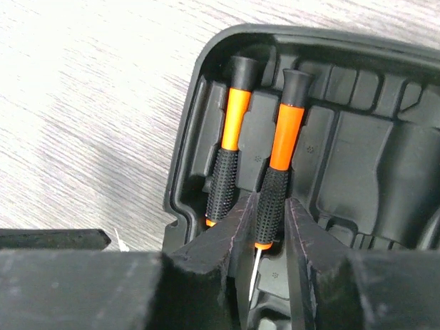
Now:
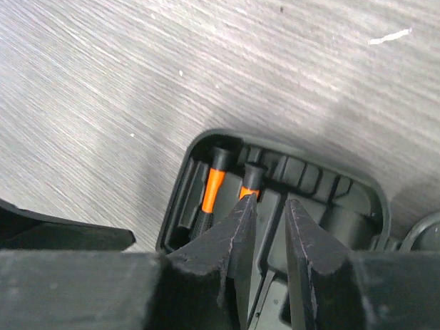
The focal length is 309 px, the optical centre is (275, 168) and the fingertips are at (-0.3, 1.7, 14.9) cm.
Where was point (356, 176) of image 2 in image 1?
[436, 74]
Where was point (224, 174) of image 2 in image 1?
[249, 95]
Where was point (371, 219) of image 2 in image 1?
out of view
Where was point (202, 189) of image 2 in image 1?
[220, 120]
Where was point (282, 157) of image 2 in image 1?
[324, 66]
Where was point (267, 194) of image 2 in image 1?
[315, 113]
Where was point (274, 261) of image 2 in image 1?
[325, 206]
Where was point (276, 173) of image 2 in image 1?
[317, 89]
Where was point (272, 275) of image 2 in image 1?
[325, 222]
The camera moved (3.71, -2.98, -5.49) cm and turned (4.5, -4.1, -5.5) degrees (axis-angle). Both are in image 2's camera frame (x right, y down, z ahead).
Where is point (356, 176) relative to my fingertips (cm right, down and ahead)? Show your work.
In image 1: (436, 74)
Lens distortion: small
With the camera's turn undone = (436, 74) rotated by (-4.5, 4.1, 5.5) degrees = (469, 114)
Disparity in x = 469 − 356 = 113 px
Pixels from centre = 469 − 275 = 194 px
Depth = (focal length × move right − pixels from centre × move ahead) ÷ disparity = (309 × 3.71 − 194 × (-5.49)) ÷ 113 = (1146.39 − (-1065.06)) ÷ 113 = 2211.45 ÷ 113 = 19.6 cm
Right of the camera = (x − centre x) × depth ÷ focal length = (356 − 275) × 19.6 ÷ 309 = 5.1 cm
Down from the camera = (y − centre y) × depth ÷ focal length = (176 − 168) × 19.6 ÷ 309 = 0.5 cm
From the fingertips = (right, down, depth) − fingertips = (5.1, 0.5, 19.6) − (-0.3, 1.7, 14.9) = (5.4, -1.2, 4.7) cm
Between the fingers? no
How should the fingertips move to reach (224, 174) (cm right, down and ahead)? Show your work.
In image 1: (249, 95)
Lens distortion: small
With the camera's turn undone = (249, 95) rotated by (-4.5, 4.1, 5.5) degrees = (277, 119)
Disparity in y = 119 − 174 = -55 px
Pixels from centre = 119 − 168 = -49 px
Depth = (focal length × move down − pixels from centre × move ahead) ÷ disparity = (309 × (-2.98) − (-49) × (-5.49)) ÷ (-55) = (-920.82 − 269.01) ÷ (-55) = -1189.83 ÷ (-55) = 21.6 cm
Right of the camera = (x − centre x) × depth ÷ focal length = (224 − 275) × 21.6 ÷ 309 = -3.6 cm
Down from the camera = (y − centre y) × depth ÷ focal length = (174 − 168) × 21.6 ÷ 309 = 0.4 cm
From the fingertips = (right, down, depth) − fingertips = (-3.6, 0.4, 21.6) − (-0.3, 1.7, 14.9) = (-3.3, -1.3, 6.7) cm
Between the fingers? no
